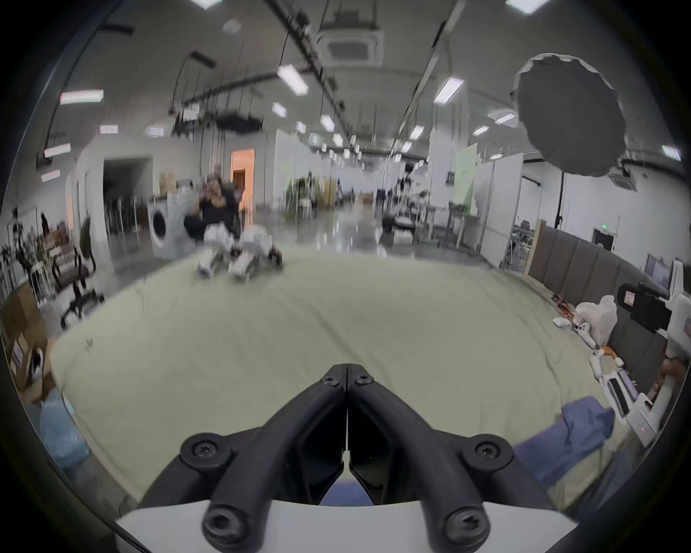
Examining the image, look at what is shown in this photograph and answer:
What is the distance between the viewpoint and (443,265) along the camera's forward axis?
97.3 cm

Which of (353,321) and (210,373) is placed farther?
(353,321)

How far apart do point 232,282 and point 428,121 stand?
7443 millimetres

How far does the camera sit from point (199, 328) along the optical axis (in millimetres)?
386

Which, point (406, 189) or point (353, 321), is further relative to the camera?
point (406, 189)

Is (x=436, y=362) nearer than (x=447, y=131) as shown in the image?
Yes

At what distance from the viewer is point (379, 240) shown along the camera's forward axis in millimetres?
3629

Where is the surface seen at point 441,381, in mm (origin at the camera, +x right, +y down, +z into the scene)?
(176, 194, 322)

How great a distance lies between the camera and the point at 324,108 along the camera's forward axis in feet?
17.311

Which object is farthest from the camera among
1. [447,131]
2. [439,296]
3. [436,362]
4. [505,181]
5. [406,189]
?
[447,131]

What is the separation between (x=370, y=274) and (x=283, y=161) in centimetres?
672.2

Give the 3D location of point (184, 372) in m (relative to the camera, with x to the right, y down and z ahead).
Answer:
(-0.294, 0.174, 0.267)

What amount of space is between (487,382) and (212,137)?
8.294 metres

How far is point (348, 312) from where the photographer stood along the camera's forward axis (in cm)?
52.1

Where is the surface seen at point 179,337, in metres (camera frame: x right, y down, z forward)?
(-0.374, 0.135, 0.346)

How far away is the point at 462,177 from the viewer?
137.96 inches

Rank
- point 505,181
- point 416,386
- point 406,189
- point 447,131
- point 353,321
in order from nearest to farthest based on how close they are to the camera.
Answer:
point 416,386
point 353,321
point 505,181
point 406,189
point 447,131

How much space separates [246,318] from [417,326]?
425 mm

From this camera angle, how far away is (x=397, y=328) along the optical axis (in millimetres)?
469

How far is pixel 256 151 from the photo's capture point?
5662 millimetres

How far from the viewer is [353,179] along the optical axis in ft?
20.970

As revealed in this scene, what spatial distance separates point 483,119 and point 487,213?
4.440 meters

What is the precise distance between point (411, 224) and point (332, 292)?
3.634m
